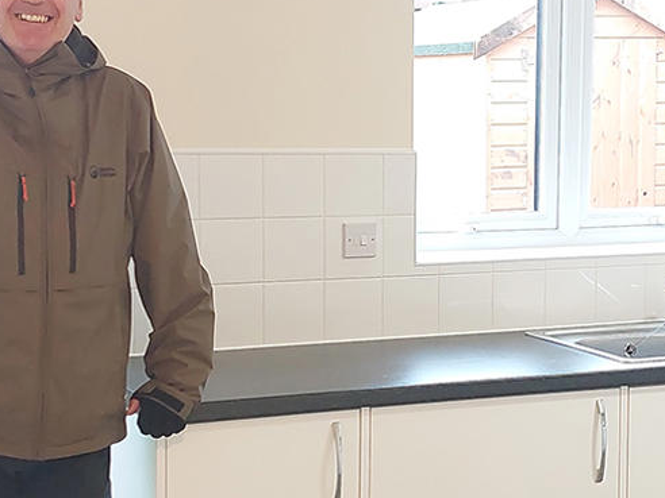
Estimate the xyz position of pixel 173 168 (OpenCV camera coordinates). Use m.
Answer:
(-0.27, -0.14, 2.74)

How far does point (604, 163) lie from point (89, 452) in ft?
6.05

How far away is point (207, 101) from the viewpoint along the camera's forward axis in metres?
3.33

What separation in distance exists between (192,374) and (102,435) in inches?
7.1

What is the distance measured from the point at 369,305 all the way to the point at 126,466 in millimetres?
710

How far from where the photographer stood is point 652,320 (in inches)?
150

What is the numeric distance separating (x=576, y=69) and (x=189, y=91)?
1.11m

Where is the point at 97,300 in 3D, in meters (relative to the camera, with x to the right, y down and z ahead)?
(-0.39, 0.09, 2.63)

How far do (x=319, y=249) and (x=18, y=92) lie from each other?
103cm

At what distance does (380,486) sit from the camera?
116 inches

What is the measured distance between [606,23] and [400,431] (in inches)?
58.8

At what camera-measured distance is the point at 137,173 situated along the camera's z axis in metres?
2.71

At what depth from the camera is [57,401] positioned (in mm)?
2599

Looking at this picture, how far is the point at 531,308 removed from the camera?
3697 millimetres

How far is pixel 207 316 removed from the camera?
8.89 ft

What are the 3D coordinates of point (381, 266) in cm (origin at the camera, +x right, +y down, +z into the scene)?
(11, 4, 354)

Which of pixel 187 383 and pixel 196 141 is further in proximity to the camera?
pixel 196 141

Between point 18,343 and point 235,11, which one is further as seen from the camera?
point 235,11

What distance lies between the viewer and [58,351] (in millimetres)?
2602

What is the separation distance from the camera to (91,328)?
263 centimetres

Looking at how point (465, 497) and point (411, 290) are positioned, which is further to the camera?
point (411, 290)
